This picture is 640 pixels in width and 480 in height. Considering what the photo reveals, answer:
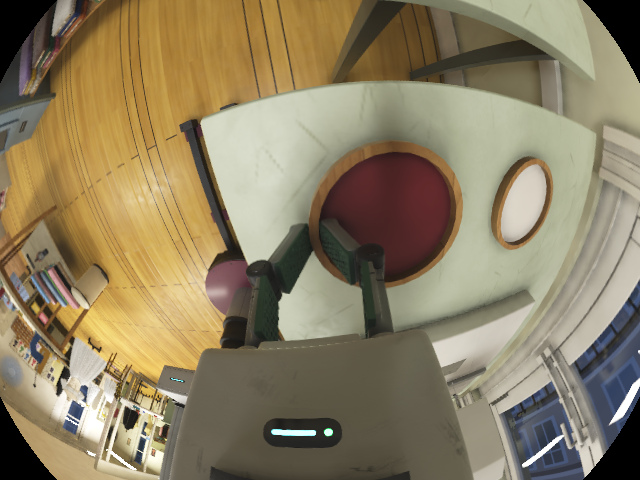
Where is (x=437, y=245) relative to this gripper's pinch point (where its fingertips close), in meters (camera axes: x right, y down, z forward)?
(0.110, 0.004, 0.018)

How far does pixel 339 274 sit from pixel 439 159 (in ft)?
0.394

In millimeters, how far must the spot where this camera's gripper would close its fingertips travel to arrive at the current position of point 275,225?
58

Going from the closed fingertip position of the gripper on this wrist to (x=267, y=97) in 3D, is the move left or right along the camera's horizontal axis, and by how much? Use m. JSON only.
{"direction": "left", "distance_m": 0.039}

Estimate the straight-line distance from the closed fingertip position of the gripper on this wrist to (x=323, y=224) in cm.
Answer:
1.4

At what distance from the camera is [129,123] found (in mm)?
708

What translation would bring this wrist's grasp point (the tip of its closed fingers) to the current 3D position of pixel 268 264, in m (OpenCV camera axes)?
(-0.027, 0.013, -0.038)

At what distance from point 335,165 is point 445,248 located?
0.395 feet

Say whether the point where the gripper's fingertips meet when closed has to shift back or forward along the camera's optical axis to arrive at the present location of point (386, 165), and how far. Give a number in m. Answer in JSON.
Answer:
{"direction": "back", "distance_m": 0.019}

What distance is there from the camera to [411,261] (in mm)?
185

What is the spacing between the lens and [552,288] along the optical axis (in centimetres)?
36.2

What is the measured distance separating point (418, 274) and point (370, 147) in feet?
0.400

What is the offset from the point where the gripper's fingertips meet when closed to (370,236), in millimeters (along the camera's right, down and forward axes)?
(44, -3, 12)

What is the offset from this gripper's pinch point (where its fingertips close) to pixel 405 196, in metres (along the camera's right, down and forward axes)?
(0.068, -0.034, -0.006)

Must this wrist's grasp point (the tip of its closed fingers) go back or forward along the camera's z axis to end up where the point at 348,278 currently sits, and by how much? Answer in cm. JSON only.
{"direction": "back", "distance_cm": 3.0}

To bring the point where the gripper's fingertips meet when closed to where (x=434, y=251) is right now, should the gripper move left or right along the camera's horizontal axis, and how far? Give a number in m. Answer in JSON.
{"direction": "right", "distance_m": 0.108}

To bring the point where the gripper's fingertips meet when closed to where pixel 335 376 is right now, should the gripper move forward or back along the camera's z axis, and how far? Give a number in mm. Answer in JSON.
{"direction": "back", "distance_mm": 110}

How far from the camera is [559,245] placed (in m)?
0.229

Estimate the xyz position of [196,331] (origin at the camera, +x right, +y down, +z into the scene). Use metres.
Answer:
(-1.119, 0.829, 1.601)

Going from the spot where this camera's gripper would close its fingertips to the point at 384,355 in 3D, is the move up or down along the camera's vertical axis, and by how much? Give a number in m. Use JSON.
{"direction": "down", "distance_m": 0.031}
